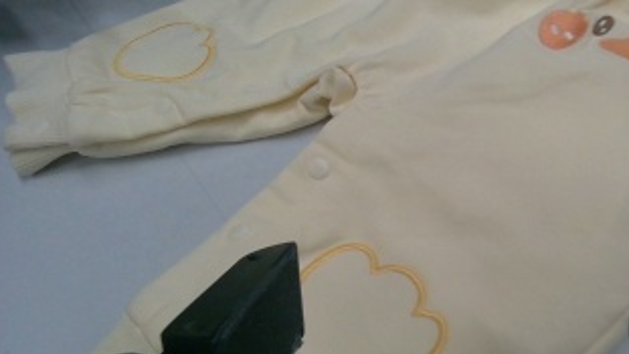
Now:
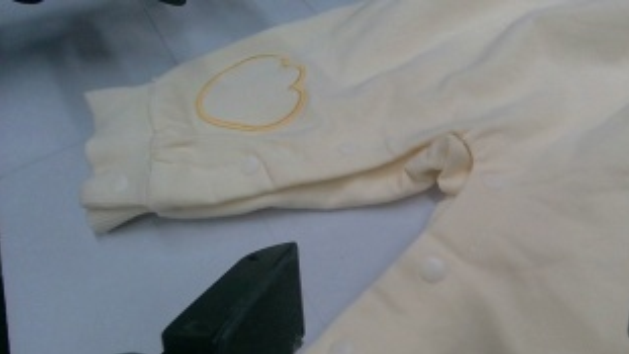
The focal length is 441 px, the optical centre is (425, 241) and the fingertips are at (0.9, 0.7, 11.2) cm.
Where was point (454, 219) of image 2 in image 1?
[337, 130]
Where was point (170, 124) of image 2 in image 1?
[88, 76]
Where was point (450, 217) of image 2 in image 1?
[334, 128]
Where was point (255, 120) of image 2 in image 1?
[169, 73]
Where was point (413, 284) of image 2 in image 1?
[303, 181]
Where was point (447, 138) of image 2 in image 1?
[334, 70]
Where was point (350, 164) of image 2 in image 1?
[253, 99]
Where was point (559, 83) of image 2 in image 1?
[437, 31]
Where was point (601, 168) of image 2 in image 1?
[464, 87]
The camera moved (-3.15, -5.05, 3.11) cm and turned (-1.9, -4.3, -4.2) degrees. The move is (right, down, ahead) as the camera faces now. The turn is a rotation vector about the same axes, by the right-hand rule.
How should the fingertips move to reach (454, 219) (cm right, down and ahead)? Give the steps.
Same point in image 1: (337, 130)
Lens distortion: small
Without the rotation = (337, 130) rotated by (1.9, 4.3, 4.2) degrees = (379, 111)
Disparity in y = 111 − 219 = -108 px
Pixels from centre = 111 − 241 = -130 px
Depth = (focal length × move down − pixels from centre × move ahead) ÷ disparity = (441 × (-5.05) − (-130) × 3.11) ÷ (-108) = (-2227.05 − (-404.3)) ÷ (-108) = -1822.75 ÷ (-108) = 16.9 cm
Right of the camera = (x − centre x) × depth ÷ focal length = (454 − 425) × 16.9 ÷ 441 = 1.1 cm
Down from the camera = (y − centre y) × depth ÷ focal length = (219 − 241) × 16.9 ÷ 441 = -0.8 cm
From the fingertips = (right, down, depth) − fingertips = (1.1, -0.8, 16.9) − (0.9, 0.7, 11.2) = (0.2, -1.5, 5.7) cm
Between the fingers? no
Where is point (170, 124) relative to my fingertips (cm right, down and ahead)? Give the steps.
Same point in image 1: (88, 76)
Lens distortion: small
Without the rotation = (88, 76) rotated by (1.9, 4.3, 4.2) degrees = (146, 46)
Disparity in y = 46 − 124 = -78 px
Pixels from centre = 46 − 241 = -195 px
Depth = (focal length × move down − pixels from centre × move ahead) ÷ disparity = (441 × (-5.05) − (-195) × 3.11) ÷ (-78) = (-2227.05 − (-606.45)) ÷ (-78) = -1620.6 ÷ (-78) = 20.8 cm
Right of the camera = (x − centre x) × depth ÷ focal length = (170 − 425) × 20.8 ÷ 441 = -12.0 cm
Down from the camera = (y − centre y) × depth ÷ focal length = (124 − 241) × 20.8 ÷ 441 = -5.5 cm
From the fingertips = (right, down, depth) − fingertips = (-12.0, -5.5, 20.8) − (0.9, 0.7, 11.2) = (-12.9, -6.2, 9.6) cm
Between the fingers? no
